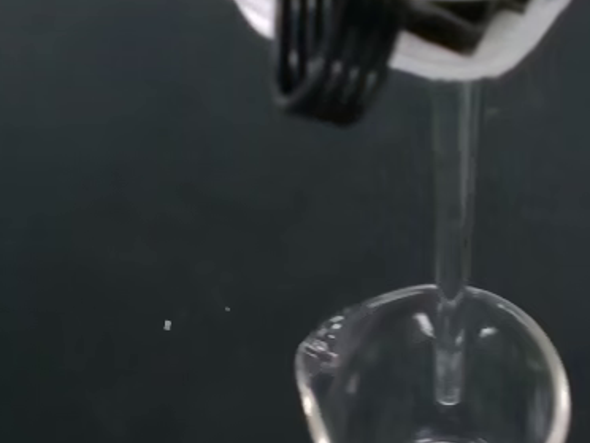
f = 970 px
In this image, the depth of the spot at (13, 223) is roughly 438mm.
The estimated depth of the rod located at (451, 242) from the camera is 393mm.
By my estimate, the spot at (210, 127) is 456mm from the camera.
Between the spot at (557, 84) and the spot at (283, 412), the object deeper in the scene is the spot at (557, 84).
Of the spot at (541, 197) and the spot at (249, 81), the camera is farther from the spot at (249, 81).
Relative to the camera, the spot at (525, 65) sits at a depth of 450mm.
